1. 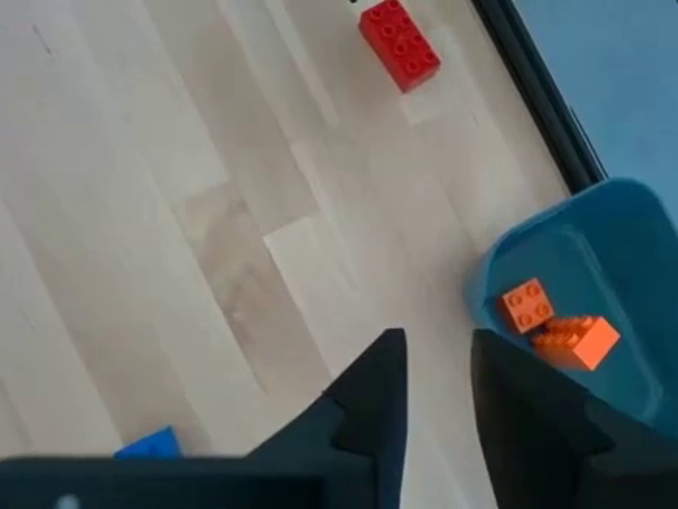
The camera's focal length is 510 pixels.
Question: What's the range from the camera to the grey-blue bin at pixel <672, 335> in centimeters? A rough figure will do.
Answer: 38 cm

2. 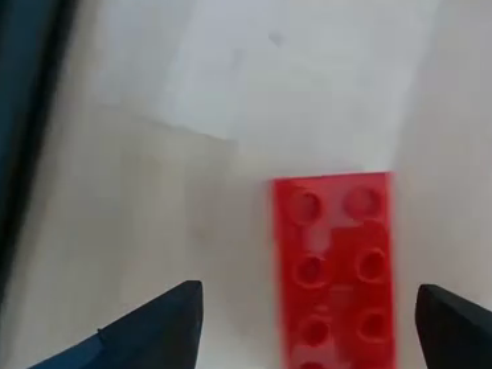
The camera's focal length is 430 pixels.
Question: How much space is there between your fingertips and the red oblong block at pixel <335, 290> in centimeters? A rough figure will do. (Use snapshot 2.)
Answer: 1 cm

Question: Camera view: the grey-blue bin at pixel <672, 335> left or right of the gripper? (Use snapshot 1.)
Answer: Right

